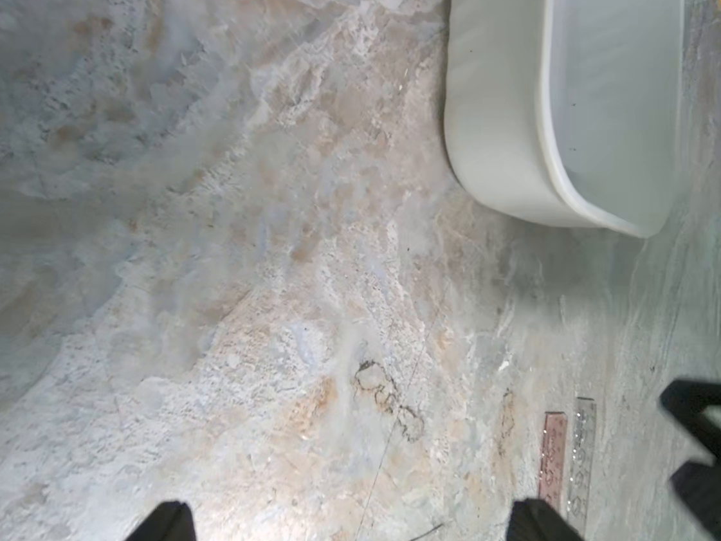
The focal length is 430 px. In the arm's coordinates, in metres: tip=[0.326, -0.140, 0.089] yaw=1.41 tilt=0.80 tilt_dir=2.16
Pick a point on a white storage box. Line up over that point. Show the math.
White storage box: pixel (563, 71)
Spot straight below the gripper: (216, 428)
Error right in the image ≈ 0.252 m
Error up in the image ≈ 0.199 m
Image right, in the arm's axes = (cos(yaw), sin(yaw)) = (cos(1.41), sin(1.41)) = (0.160, 0.987)
Image up, in the arm's axes = (-sin(yaw), cos(yaw)) = (-0.987, 0.160)
Move = error right × image right + error up × image up = 0.252 × (0.160, 0.987) + 0.199 × (-0.987, 0.160) = (-0.156, 0.281) m
New position = tip + move = (0.326, -0.140) + (-0.156, 0.281) = (0.170, 0.141) m
Length of the move = √((-0.156)² + 0.281²) = 0.321 m
Lined up before the move (within 0.02 m)? 0.321 ≥ 0.02, so no
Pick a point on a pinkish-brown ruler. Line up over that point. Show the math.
Pinkish-brown ruler: pixel (555, 420)
Spot straight below the gripper: (216, 428)
Error right in the image ≈ 0.250 m
Error up in the image ≈ -0.038 m
Image right, in the arm's axes = (cos(yaw), sin(yaw)) = (cos(1.41), sin(1.41)) = (0.160, 0.987)
Image up, in the arm's axes = (-sin(yaw), cos(yaw)) = (-0.987, 0.160)
Move = error right × image right + error up × image up = 0.250 × (0.160, 0.987) + (-0.038) × (-0.987, 0.160) = (0.078, 0.241) m
New position = tip + move = (0.326, -0.140) + (0.078, 0.241) = (0.404, 0.101) m
Length of the move = √(0.078² + 0.241²) = 0.253 m
Lined up before the move (within 0.02 m)? 0.253 ≥ 0.02, so no
